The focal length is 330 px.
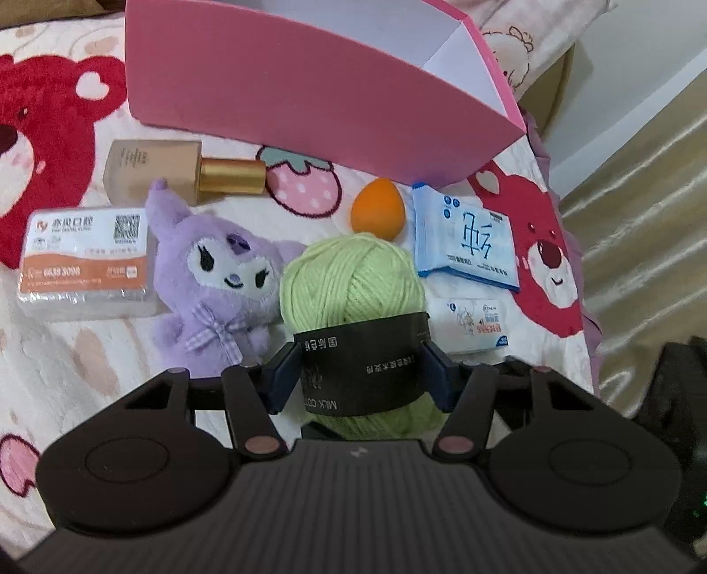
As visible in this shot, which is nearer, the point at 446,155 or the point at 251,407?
the point at 251,407

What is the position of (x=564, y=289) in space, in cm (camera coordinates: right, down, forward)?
(25.2, 0.3, 34.3)

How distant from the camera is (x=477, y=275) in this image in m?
0.264

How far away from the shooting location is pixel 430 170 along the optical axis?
254 millimetres

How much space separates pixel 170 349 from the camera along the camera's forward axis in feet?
0.423

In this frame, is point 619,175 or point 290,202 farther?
point 619,175

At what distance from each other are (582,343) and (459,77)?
34.1cm

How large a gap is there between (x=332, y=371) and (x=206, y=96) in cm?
18.0

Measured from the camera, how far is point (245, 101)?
0.570 ft

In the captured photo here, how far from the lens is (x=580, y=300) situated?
35.5cm

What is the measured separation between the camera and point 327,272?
139 mm

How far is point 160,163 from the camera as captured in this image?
16.4 centimetres

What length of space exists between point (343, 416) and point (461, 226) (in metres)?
0.200

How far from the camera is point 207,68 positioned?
14.5 centimetres

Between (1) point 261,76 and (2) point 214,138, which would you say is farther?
(2) point 214,138

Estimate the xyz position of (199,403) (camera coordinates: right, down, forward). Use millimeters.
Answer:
(-48, 35, 87)

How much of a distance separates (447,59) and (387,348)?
0.335 meters

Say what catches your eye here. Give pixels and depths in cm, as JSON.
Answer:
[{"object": "yarn", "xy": [353, 282], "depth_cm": 14.1}, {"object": "box", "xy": [309, 97], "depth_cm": 17.4}]
